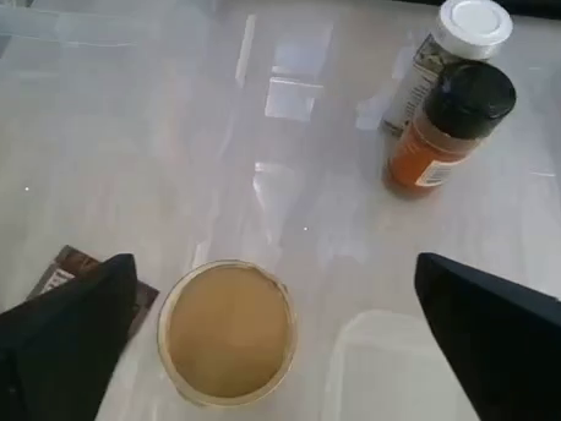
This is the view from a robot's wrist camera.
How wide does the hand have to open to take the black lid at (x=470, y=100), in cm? 4.3 cm.
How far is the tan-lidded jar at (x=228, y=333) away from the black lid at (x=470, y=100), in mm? 186 mm.
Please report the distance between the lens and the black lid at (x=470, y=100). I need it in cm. 22.5 cm.
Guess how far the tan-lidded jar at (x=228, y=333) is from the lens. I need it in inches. 6.6 in.
